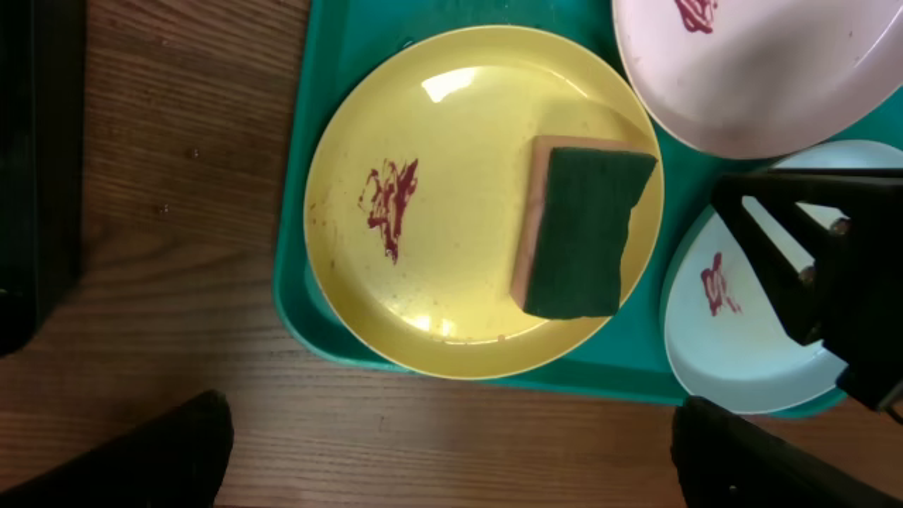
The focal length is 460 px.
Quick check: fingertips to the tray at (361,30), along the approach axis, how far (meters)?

about 0.165 meters

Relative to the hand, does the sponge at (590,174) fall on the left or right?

right

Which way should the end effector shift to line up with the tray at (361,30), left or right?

left

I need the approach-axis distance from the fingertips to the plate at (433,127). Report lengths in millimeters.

about 164 millimeters

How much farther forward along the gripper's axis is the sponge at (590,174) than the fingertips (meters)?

about 0.143 meters

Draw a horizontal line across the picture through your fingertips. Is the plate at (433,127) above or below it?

above

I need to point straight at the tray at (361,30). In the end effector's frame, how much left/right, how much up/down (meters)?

left 0.042 meters, then up 0.073 meters

